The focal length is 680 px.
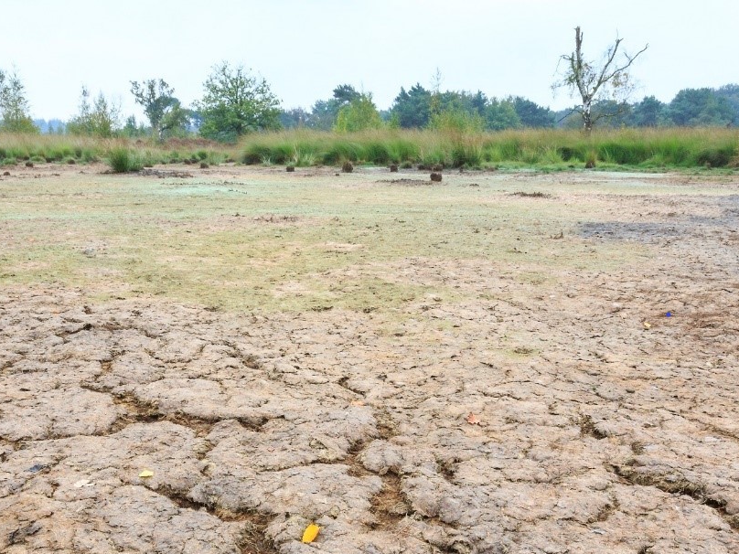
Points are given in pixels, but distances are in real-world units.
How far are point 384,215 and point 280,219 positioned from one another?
0.82 metres

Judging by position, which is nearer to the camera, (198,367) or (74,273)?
(198,367)

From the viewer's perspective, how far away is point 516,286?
2731 mm

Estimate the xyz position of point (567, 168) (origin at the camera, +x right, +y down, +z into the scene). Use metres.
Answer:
(3.66, -2.01, 12.72)

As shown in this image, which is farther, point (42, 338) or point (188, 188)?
point (188, 188)

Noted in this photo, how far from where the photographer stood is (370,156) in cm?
1486

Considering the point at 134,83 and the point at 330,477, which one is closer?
the point at 330,477

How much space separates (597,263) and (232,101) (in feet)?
96.5

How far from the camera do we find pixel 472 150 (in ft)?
42.2

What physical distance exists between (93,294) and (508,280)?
64.4 inches

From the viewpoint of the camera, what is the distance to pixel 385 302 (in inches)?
98.0

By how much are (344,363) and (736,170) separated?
38.3ft

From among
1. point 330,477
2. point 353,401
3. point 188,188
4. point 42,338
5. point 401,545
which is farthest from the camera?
point 188,188

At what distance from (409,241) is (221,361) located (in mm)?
2081

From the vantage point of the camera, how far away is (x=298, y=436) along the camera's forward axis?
1.42 metres

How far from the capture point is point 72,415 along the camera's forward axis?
149 centimetres

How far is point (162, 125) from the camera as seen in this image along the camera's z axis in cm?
3920

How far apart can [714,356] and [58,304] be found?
2.09m

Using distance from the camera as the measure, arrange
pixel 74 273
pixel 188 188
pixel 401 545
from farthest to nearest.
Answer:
pixel 188 188 → pixel 74 273 → pixel 401 545

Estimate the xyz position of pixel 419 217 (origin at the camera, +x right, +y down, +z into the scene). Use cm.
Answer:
(36, -44, 499)

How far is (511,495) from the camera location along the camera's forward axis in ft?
3.93

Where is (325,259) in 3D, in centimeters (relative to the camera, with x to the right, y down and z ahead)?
(-22, -9, 328)

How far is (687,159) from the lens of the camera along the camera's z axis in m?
13.2
